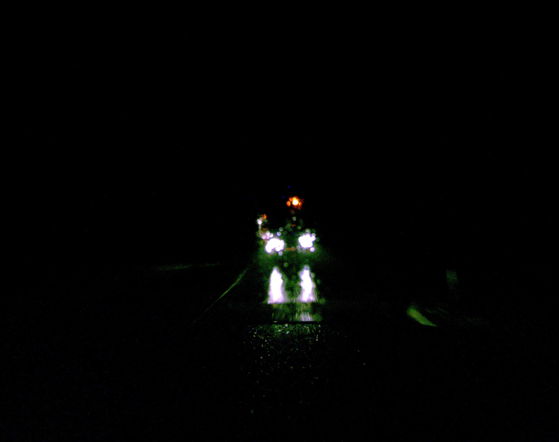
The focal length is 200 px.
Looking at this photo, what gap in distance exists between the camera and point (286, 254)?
8905mm

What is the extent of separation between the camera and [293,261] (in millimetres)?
9346

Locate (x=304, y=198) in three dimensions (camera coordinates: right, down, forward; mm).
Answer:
(4803, -4898, 39313)

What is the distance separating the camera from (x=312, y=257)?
32.8ft

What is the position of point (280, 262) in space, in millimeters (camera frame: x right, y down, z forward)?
(-20, 1844, 9101)

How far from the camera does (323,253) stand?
1133 centimetres

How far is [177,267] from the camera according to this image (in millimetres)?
7924

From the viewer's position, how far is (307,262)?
876cm

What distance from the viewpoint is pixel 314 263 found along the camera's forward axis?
27.9ft

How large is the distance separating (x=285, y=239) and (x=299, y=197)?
31.8 meters

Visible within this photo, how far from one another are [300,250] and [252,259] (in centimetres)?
241

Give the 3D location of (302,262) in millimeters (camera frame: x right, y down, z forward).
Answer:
(986, 1772, 8872)

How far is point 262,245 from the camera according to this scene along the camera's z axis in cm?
1655

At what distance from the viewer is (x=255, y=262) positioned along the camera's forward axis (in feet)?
28.7
